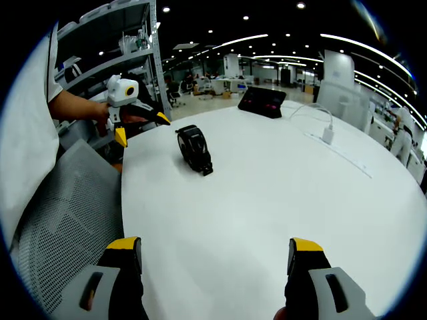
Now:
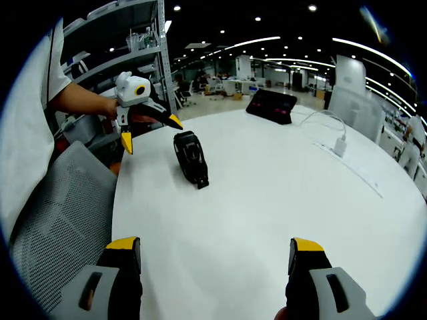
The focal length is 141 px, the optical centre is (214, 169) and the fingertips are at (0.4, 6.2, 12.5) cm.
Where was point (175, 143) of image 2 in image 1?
[180, 135]
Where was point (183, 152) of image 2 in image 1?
[188, 143]
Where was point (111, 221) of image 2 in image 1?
[118, 217]
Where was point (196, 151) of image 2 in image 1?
[201, 141]
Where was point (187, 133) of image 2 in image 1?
[190, 126]
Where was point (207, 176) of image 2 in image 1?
[211, 164]
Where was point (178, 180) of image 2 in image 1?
[182, 171]
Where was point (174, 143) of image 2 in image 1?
[178, 136]
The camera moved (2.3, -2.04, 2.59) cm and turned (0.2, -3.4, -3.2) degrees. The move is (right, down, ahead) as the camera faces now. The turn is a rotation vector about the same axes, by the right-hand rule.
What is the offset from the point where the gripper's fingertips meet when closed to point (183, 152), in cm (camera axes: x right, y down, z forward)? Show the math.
In image 1: (188, 143)
Lens distortion: small
Without the rotation = (188, 143) rotated by (-0.2, 3.4, 3.2) degrees = (198, 143)
Disparity in x = 198 - 183 = 15 px
Pixels from centre = 198 - 214 = -16 px
Depth = (focal length * move right - pixels from centre * move ahead) / disparity = (141 * 2.3 - (-16) * 2.59) / 15 = (324.3 - (-41.44)) / 15 = 365.74 / 15 = 24.4 cm
Right of the camera ≈ -5.6 cm
Down from the camera ≈ -3.0 cm
From the fingertips = (right, down, depth) - fingertips = (-5.6, -3.0, 24.4) - (0.4, 6.2, 12.5) = (-6.0, -9.2, 11.9) cm
Would the fingertips close on that exact spot? no
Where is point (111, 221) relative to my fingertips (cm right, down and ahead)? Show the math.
In image 1: (118, 217)
Lens distortion: too large to triangulate
Estimated depth ≈ 23.3 cm
Right of the camera ≈ -22.7 cm
Down from the camera ≈ 11.3 cm
From the fingertips = (right, down, depth) - fingertips = (-22.7, 11.3, 23.3) - (0.4, 6.2, 12.5) = (-23.1, 5.1, 10.8) cm
Would the fingertips close on that exact spot? no
